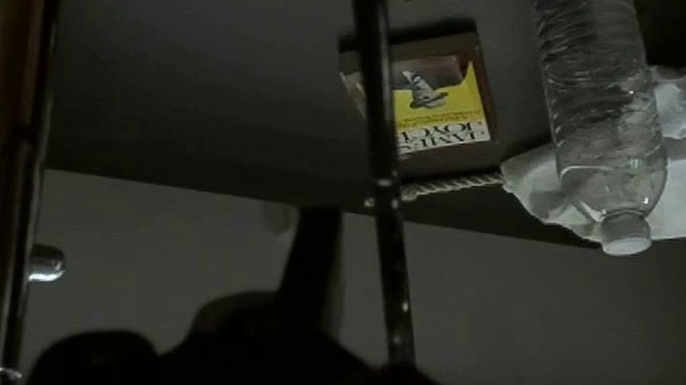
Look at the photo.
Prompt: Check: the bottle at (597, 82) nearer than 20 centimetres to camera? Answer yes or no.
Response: No.

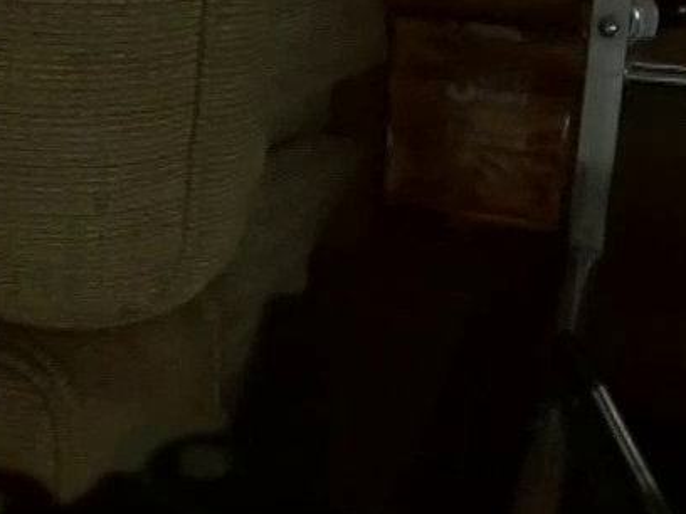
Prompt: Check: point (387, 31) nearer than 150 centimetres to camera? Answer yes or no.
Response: Yes.

